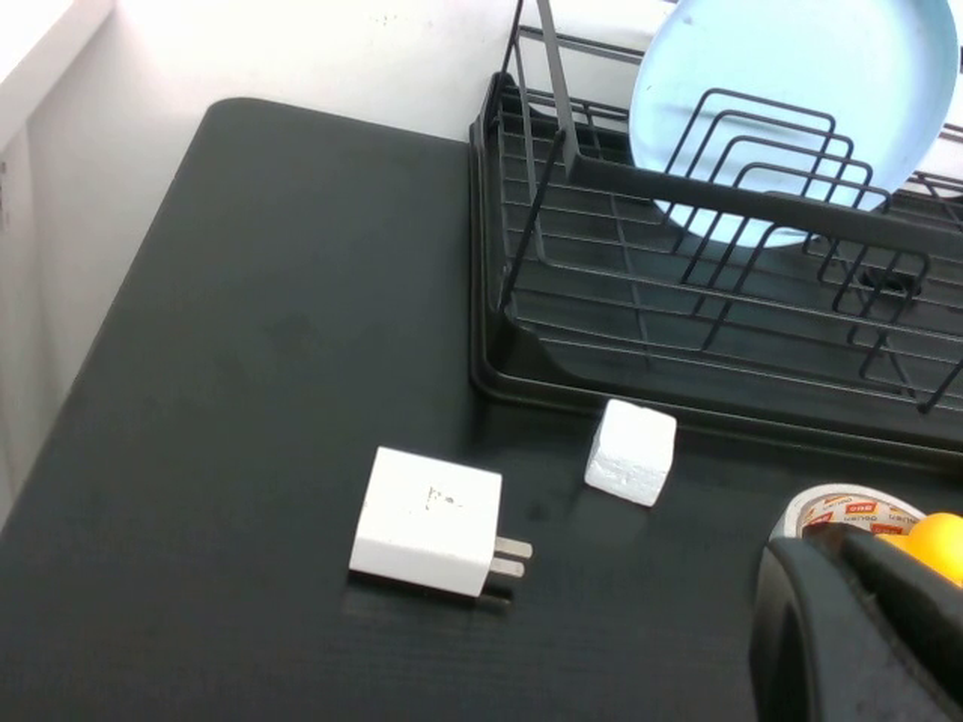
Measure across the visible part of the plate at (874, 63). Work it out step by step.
Actual size ~ 18.9 cm
Edge pixels: (632, 104), (948, 104)
Apparent size = 948 - 632 = 316 px
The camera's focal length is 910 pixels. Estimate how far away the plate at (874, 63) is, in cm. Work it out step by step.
Distance from the camera = focal length * actual size / apparent size = 910 * 18.9 / 316 = 54.4 cm
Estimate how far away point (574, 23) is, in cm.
67.8
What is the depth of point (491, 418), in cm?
45.2
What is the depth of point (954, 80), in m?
0.54
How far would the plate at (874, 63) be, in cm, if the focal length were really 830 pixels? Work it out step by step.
Distance from the camera = focal length * actual size / apparent size = 830 * 18.9 / 316 = 49.6 cm
